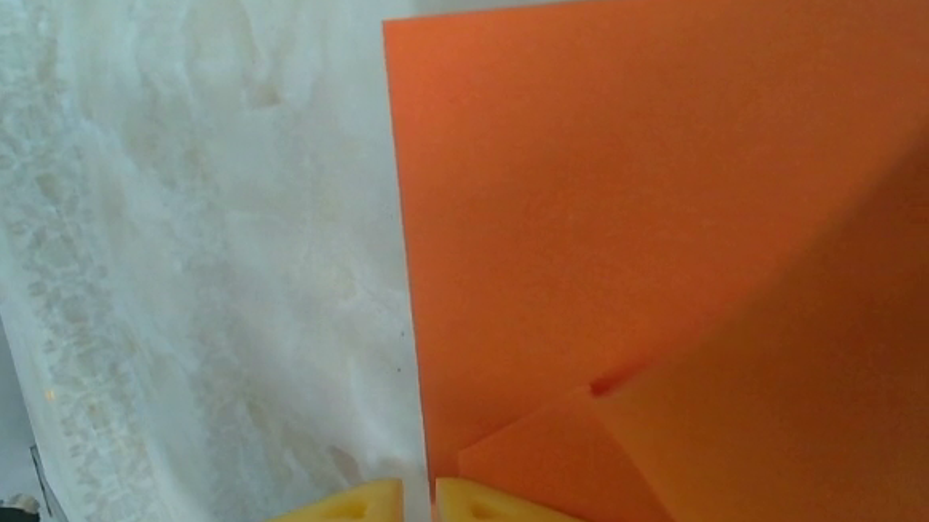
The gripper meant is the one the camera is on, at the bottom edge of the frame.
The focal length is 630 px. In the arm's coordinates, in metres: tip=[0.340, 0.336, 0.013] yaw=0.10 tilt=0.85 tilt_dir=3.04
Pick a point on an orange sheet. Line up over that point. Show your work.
Orange sheet: pixel (618, 163)
Where the gripper would land: (442, 495)
Gap right in the image: about 0.027 m
Gap up in the image: about 0.054 m
Image right, in the arm's axes = (cos(yaw), sin(yaw)) = (cos(0.10), sin(0.10)) = (0.995, 0.100)
Image up, in the arm's axes = (-sin(yaw), cos(yaw)) = (-0.100, 0.995)
Move = gap right * image right + gap up * image up = 0.027 * (0.995, 0.100) + 0.054 * (-0.100, 0.995) = (0.021, 0.056) m
Target = tip + move = (0.340, 0.336) + (0.021, 0.056) = (0.361, 0.392) m
Distance to move = sqrt(0.021^2 + 0.056^2) = 0.060 m
Lined up before the move (within 0.02 m)? 0.060 >= 0.02, so no
